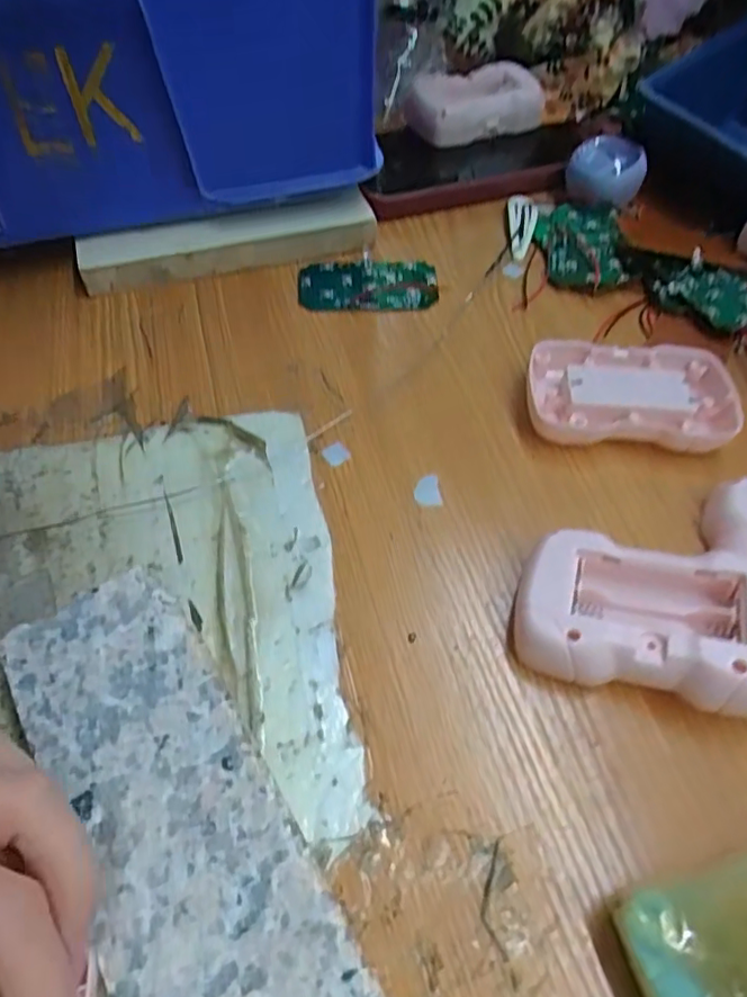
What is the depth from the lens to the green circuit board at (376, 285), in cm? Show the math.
Opposite edges: (297, 286), (438, 284)
True span parallel to the image plane ≈ 7.5 cm
Apparent span = sqrt((438 - 297)^2 + (286 - 284)^2) = 141 px
Focal length ≈ 630 px
Depth = focal length * true span / apparent span = 630 * 7.5 / 141 = 33.5 cm
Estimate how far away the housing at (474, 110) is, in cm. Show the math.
Opposite edges: (404, 116), (544, 94)
True span parallel to the image plane ≈ 9.3 cm
Apparent span = sqrt((544 - 404)^2 + (116 - 94)^2) = 142 px
Depth = focal length * true span / apparent span = 630 * 9.3 / 142 = 41.3 cm
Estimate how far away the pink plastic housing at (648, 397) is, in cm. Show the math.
Opposite edges: (525, 390), (742, 405)
True span parallel to the image plane ≈ 9.8 cm
Apparent span = sqrt((742 - 525)^2 + (405 - 390)^2) = 218 px
Depth = focal length * true span / apparent span = 630 * 9.8 / 218 = 28.3 cm
